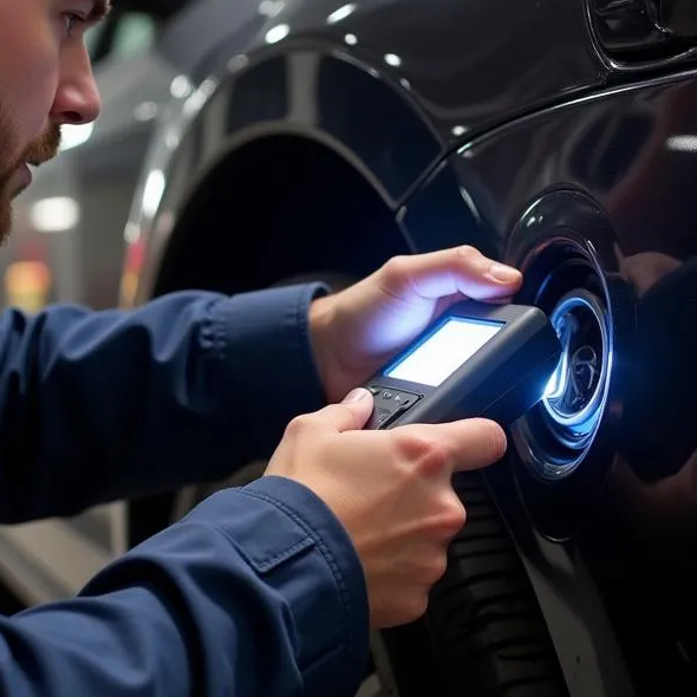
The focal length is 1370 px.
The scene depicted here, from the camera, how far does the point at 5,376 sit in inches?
49.6

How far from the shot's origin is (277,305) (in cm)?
116

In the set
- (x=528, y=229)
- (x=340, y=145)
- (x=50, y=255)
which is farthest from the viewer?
(x=50, y=255)

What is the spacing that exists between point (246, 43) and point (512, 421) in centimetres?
60

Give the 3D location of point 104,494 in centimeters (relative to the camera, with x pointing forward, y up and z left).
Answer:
(125, -13, 22)

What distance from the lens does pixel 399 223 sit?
0.96 m

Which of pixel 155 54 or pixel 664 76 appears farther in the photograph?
pixel 155 54

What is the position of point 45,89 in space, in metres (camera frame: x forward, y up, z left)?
(0.96, 0.18, 0.22)

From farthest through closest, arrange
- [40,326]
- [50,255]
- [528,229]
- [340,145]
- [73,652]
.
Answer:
[50,255] → [40,326] → [340,145] → [528,229] → [73,652]

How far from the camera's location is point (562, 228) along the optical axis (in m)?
0.79

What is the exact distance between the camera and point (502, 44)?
840mm

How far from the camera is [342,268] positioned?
1.32m

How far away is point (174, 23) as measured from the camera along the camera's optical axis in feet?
6.10

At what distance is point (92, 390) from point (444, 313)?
42 cm

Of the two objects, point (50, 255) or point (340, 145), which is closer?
point (340, 145)

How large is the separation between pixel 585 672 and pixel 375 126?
41 cm

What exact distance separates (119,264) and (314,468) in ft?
3.58

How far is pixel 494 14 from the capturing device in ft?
2.79

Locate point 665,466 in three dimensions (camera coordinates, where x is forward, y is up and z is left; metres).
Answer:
(0.70, -0.06, -0.16)

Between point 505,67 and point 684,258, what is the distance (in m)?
0.21

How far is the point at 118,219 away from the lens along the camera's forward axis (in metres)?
1.86

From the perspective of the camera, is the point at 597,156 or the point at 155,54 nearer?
the point at 597,156

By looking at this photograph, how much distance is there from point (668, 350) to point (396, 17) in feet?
1.26
